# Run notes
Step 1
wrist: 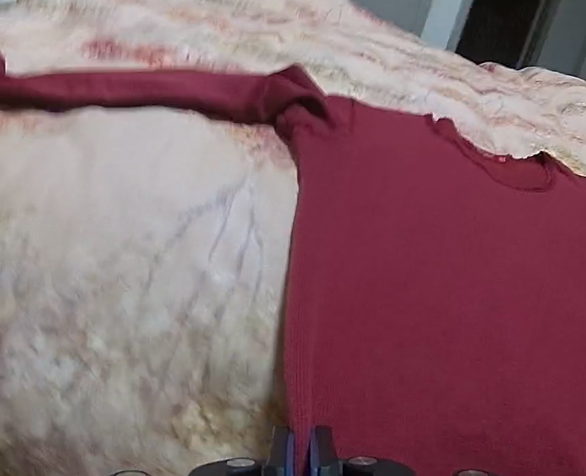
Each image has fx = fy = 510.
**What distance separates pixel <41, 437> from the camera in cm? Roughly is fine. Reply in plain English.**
About 19cm.

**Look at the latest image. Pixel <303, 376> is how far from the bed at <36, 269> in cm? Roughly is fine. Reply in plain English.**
Close to 15cm.

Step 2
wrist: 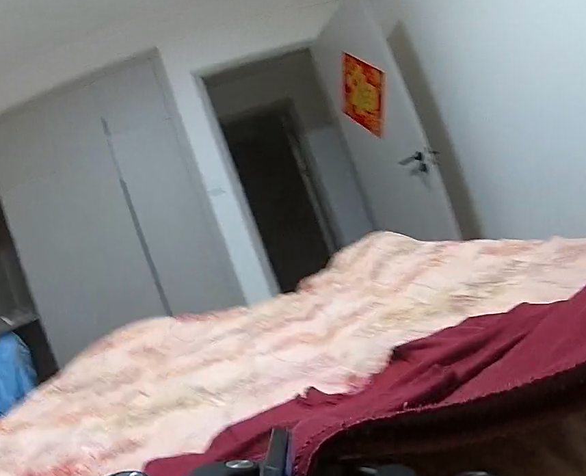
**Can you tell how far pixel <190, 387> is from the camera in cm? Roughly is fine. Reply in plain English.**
It's roughly 94cm from the lens.

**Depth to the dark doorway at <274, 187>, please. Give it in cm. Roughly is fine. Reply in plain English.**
The camera is 495cm from the dark doorway at <274, 187>.

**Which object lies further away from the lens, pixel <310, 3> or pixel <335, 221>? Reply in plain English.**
Probably pixel <335, 221>.

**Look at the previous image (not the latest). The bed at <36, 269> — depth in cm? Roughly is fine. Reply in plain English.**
It's 24cm away.

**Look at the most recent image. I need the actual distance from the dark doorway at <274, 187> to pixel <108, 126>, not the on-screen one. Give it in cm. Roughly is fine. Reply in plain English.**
207cm

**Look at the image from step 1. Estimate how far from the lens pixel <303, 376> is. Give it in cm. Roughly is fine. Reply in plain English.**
Pixel <303, 376> sits about 21cm away.

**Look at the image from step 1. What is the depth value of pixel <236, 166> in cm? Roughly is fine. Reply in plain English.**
Roughly 36cm from the viewpoint.

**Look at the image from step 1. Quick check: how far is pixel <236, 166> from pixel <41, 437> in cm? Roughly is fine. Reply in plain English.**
~23cm

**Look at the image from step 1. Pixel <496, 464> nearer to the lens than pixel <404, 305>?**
Yes

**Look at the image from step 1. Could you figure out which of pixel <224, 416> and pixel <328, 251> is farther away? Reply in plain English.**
My answer is pixel <328, 251>.

